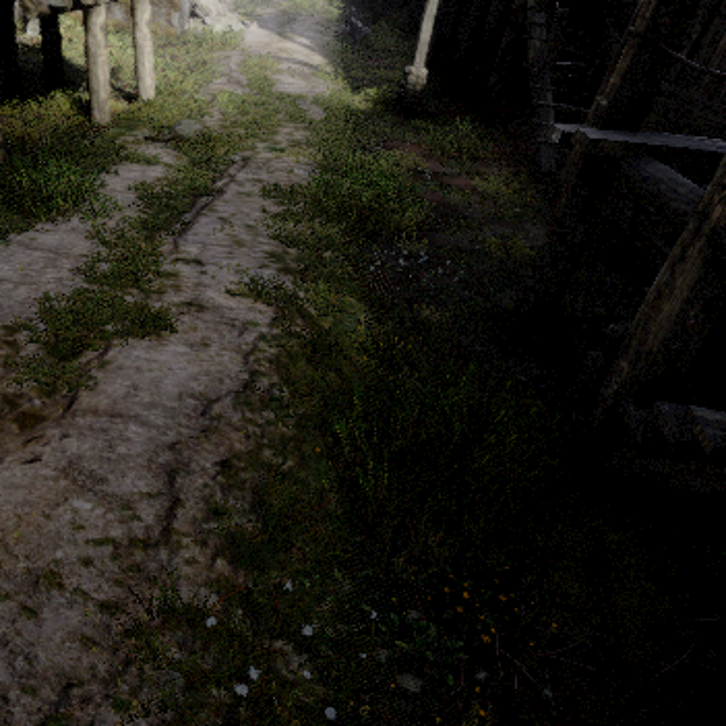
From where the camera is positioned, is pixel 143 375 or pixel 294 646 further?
pixel 143 375

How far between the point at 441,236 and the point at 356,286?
3.05m

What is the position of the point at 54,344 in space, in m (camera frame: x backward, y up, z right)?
(-5.26, 0.17, -2.56)

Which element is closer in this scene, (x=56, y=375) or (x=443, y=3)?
(x=56, y=375)

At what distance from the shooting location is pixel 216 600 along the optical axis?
3597mm

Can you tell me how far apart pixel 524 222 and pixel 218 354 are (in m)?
7.46

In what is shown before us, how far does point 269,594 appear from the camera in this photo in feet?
12.3

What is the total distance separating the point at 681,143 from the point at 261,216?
525 centimetres

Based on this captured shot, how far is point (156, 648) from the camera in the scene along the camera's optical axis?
320 cm

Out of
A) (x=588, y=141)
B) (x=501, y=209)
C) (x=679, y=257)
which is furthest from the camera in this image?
(x=501, y=209)

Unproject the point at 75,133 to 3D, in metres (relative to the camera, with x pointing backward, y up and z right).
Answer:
(-11.56, 4.28, -5.36)

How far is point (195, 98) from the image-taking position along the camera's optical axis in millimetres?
14278

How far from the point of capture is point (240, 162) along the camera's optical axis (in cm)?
1134

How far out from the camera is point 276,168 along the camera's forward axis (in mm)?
11255

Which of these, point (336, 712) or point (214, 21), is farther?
point (214, 21)

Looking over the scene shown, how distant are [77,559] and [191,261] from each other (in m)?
4.32

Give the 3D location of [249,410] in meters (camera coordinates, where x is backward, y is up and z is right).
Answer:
(-5.00, -0.34, -0.88)

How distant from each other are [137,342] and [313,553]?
2549 millimetres

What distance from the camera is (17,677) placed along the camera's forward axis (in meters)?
2.99

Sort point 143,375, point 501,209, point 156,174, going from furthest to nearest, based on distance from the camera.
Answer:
1. point 501,209
2. point 156,174
3. point 143,375

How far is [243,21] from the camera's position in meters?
26.6

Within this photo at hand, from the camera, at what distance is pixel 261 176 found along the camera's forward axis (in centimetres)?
1075

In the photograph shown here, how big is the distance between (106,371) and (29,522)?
5.29 ft
